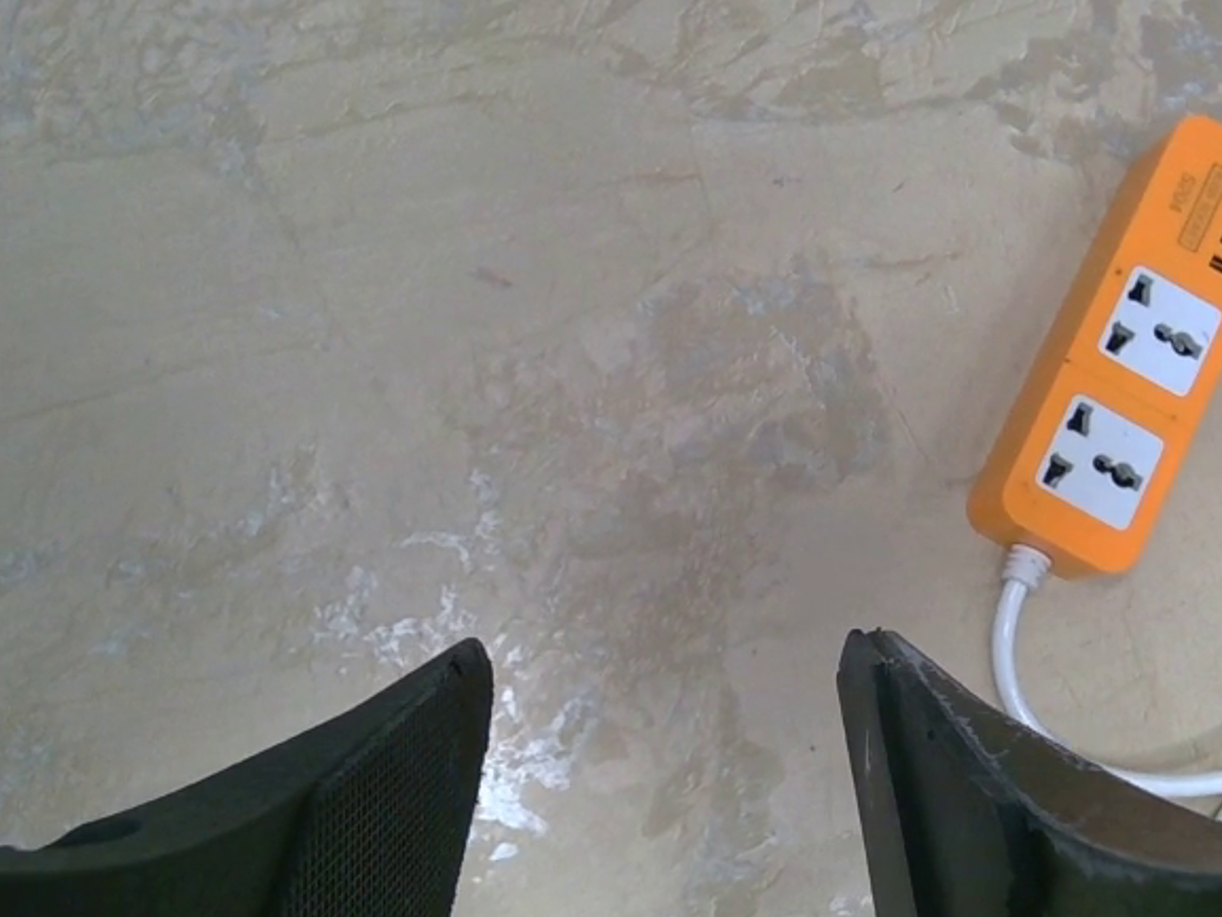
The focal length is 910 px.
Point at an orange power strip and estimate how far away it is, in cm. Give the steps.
Location: (1093, 441)
Opposite edges: (1061, 311), (1214, 385)
Size in pixels = √((1214 - 1061)² + (385 - 311)²) = 170 px
Real size ≈ 5.4 cm
Distance from the camera = focal length · real size / size in pixels = 910 · 5.4 / 170 = 28.9 cm
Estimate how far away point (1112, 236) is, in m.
0.31
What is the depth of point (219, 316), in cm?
29.5
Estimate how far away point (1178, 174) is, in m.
0.30
